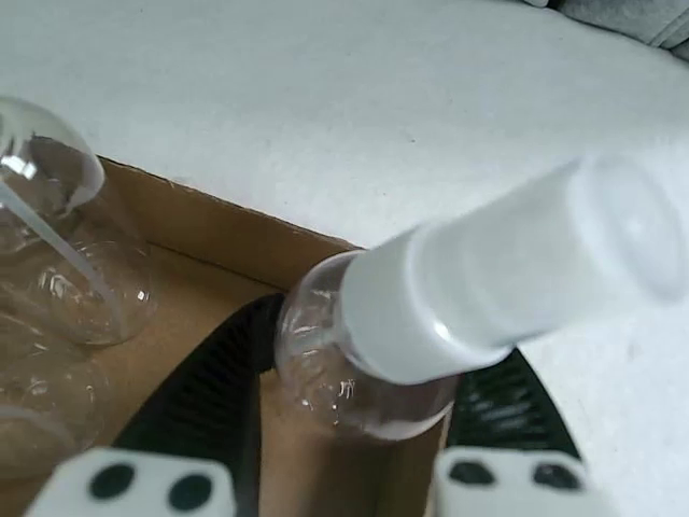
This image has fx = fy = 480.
Which lies at the greater depth: the surface at (183,103) or the surface at (650,494)? -> the surface at (183,103)
Could you work out the distance between the surface at (643,126) and the surface at (453,82)? -> 10.4cm
Any idea how far the surface at (390,139) is from the surface at (183,103)? -> 9.7cm
Say the depth of the surface at (170,344). -> 18.2cm
distance camera the surface at (453,82) -> 25.3cm
Estimate depth: the surface at (390,139). -> 23.3cm
Can you tell if the surface at (643,126) is closer to the camera than the surface at (228,442)? Reply YES or NO. -> NO
How far are the surface at (170,344) and the surface at (228,442) from each other? -> 10.5cm
